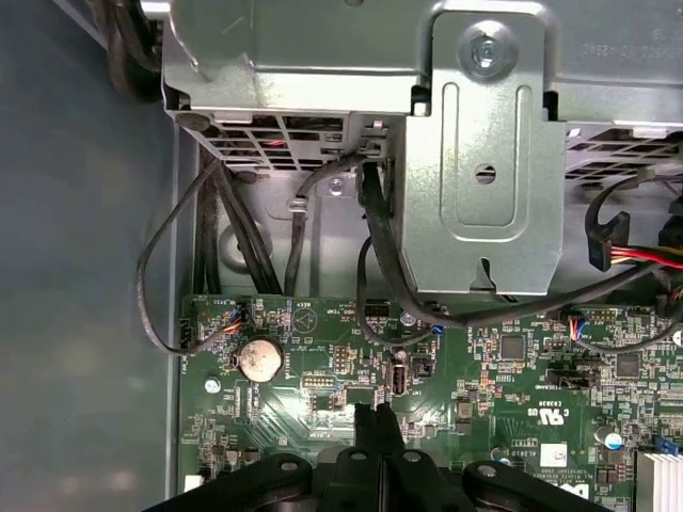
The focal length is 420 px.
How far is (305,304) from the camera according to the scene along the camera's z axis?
0.208 meters

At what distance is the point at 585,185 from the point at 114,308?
0.228m

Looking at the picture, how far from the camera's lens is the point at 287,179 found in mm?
224

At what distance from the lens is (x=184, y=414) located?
20.7 centimetres

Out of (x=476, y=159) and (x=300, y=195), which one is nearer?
(x=476, y=159)

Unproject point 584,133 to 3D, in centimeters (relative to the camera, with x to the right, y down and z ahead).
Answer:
(8.1, -4.3, 13.8)

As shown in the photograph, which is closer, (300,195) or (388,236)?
(388,236)

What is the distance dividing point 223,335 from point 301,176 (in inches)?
3.54

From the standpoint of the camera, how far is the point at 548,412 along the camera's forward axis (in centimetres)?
20.9

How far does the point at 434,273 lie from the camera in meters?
0.126

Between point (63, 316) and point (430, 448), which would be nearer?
point (63, 316)

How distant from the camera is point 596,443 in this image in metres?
0.210

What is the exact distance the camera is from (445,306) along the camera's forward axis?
0.207 m

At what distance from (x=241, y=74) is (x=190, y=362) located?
0.464ft

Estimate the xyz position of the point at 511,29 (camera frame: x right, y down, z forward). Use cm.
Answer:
(5.1, -6.9, 12.3)

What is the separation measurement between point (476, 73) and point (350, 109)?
3.8cm

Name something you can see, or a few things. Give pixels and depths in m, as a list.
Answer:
- grey drive cage (485,181): 0.125 m

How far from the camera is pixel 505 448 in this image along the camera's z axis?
8.24 inches
